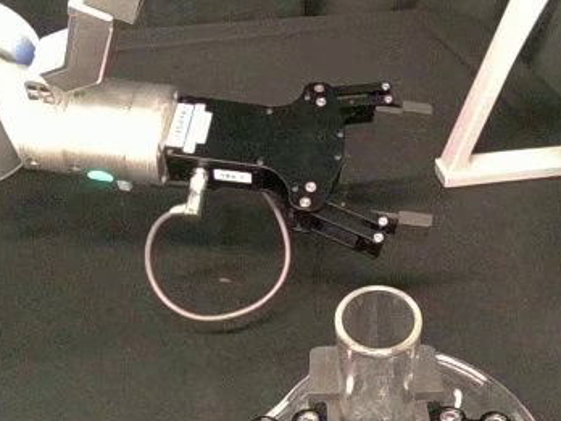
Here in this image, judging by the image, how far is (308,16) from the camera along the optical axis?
0.757 m

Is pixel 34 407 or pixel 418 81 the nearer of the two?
pixel 34 407

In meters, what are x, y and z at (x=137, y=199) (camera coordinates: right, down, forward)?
(-0.108, -0.009, 0.492)

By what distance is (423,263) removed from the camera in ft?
1.435

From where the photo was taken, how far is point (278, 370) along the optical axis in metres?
0.372

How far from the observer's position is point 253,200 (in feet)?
1.586

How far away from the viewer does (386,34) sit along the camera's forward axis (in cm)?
71.6

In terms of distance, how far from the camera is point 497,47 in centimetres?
44.0

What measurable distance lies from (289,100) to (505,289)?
0.286 meters

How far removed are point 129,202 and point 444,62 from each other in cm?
37.2

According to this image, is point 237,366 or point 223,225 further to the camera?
point 223,225

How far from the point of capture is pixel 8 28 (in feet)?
1.211

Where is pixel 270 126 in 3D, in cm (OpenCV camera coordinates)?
(-0.5, -4.7, 35.5)

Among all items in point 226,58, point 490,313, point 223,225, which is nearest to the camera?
point 490,313

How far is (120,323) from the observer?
0.401m

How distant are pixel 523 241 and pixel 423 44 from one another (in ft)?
1.051

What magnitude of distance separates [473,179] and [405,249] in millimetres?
97
